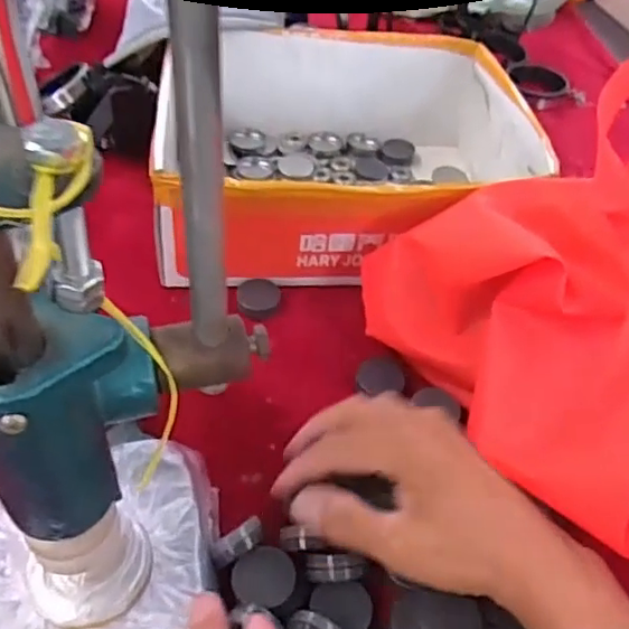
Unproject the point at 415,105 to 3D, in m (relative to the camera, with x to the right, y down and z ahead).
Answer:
(0.097, -0.201, 0.642)

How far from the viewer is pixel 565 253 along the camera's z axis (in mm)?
399

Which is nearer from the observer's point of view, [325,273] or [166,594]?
[166,594]

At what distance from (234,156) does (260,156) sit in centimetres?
2.5

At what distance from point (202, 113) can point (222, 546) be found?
0.829 ft

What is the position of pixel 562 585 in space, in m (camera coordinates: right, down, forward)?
(0.113, 0.124, 0.304)

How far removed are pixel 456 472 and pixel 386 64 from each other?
427 mm

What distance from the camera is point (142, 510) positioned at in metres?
0.36

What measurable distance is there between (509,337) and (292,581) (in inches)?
7.50

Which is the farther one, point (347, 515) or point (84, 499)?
point (347, 515)

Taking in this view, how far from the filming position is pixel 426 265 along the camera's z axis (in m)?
0.44

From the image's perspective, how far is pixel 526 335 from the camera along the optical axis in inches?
15.64

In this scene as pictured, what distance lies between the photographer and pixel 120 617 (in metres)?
0.32

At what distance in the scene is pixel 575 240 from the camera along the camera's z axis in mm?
399

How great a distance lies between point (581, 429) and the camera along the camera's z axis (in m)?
0.35

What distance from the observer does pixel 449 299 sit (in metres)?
0.44

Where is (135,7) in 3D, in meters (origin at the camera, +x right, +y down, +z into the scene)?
(-0.182, -0.314, 0.681)

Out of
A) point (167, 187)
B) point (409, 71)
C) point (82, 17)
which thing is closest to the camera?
point (167, 187)

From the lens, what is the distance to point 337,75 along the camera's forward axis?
628mm

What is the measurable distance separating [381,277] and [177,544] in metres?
0.22

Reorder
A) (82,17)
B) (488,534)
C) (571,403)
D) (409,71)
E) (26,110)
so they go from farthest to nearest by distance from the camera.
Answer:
(82,17)
(409,71)
(571,403)
(488,534)
(26,110)

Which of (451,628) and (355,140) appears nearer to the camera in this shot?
(451,628)

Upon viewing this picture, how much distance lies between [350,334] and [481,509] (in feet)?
0.63
